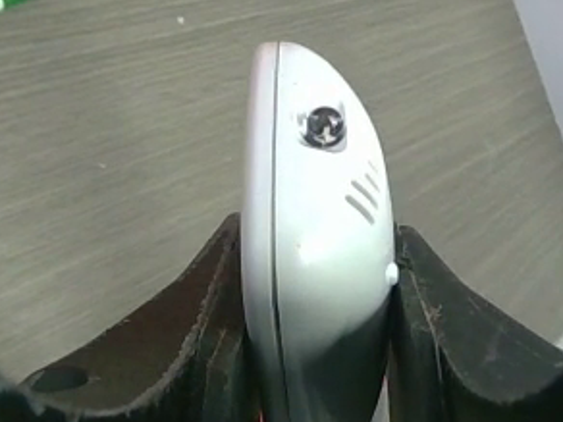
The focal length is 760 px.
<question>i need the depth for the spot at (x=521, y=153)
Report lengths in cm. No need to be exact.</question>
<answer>Roughly 59 cm</answer>
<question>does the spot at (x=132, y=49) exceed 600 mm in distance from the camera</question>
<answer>No</answer>
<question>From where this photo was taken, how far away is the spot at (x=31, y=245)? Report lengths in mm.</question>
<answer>Roughly 302 mm</answer>
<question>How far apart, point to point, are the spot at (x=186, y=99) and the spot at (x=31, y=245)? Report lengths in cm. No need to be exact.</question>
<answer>Roughly 11 cm</answer>
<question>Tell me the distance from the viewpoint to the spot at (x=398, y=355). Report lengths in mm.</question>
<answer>Roughly 108 mm</answer>
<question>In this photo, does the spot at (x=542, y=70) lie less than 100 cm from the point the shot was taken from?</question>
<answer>Yes</answer>
